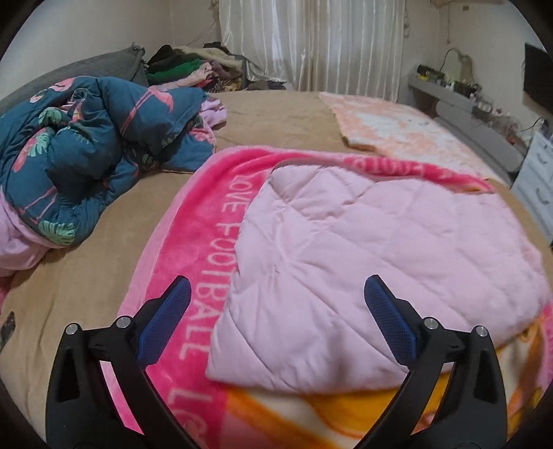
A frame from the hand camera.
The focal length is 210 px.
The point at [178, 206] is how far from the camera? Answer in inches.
15.3in
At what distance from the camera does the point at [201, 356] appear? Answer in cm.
20.8cm
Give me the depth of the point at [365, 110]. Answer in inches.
37.5in
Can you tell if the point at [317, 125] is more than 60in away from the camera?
no
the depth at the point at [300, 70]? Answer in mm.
1923mm
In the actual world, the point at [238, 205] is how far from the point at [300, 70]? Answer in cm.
224.4cm
